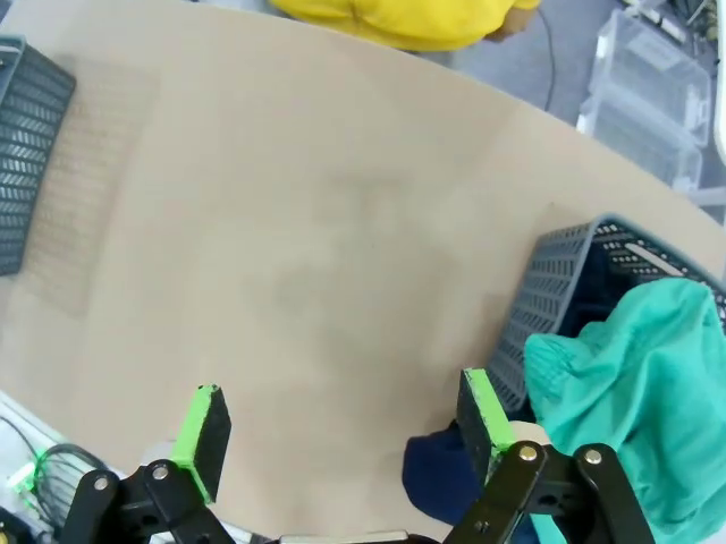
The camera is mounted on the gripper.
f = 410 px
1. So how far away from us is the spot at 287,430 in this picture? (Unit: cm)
~43.9 cm.
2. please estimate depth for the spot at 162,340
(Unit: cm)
~43.1 cm.
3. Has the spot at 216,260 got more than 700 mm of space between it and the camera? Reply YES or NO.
NO.
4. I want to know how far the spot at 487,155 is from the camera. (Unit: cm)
~40.9 cm.
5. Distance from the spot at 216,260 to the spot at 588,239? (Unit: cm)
~35.9 cm.
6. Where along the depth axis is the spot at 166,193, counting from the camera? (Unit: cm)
~41.6 cm.
